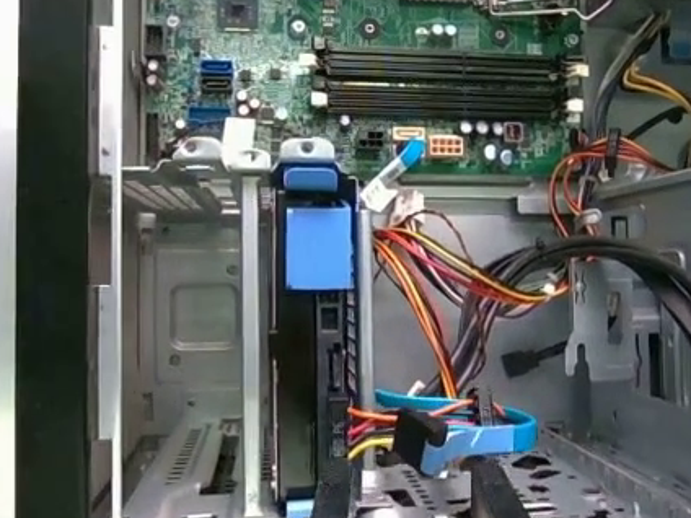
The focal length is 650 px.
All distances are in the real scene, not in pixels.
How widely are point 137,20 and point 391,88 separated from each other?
134mm

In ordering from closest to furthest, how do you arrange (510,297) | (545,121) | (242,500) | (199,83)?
(242,500) → (510,297) → (199,83) → (545,121)

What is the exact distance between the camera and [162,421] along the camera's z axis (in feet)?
1.134

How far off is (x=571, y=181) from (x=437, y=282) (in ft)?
0.338

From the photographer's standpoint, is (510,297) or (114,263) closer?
(114,263)

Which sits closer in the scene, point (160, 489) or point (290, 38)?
point (160, 489)

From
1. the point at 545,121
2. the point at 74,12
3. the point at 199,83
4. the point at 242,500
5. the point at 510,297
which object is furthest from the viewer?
the point at 545,121

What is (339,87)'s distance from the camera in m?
0.339

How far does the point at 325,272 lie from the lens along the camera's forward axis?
0.205m

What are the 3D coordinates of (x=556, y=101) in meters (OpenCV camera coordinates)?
(0.118, -0.088, 0.354)

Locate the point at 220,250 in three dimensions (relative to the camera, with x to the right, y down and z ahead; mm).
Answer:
(-67, -5, 352)

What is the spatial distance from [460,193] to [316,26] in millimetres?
121

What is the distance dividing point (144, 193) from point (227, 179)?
0.046 meters

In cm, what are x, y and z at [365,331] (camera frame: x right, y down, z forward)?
(0.7, 2.4, 21.3)

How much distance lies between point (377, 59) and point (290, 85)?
4.9 cm

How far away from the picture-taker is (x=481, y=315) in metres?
0.312

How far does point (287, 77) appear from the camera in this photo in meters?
0.344

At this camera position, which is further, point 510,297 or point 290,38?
point 290,38

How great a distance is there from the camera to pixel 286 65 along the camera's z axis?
1.128 ft

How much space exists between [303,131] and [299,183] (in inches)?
5.93

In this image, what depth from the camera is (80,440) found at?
181 millimetres

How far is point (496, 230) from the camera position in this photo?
1.206 feet

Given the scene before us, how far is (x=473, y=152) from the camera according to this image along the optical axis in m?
0.354
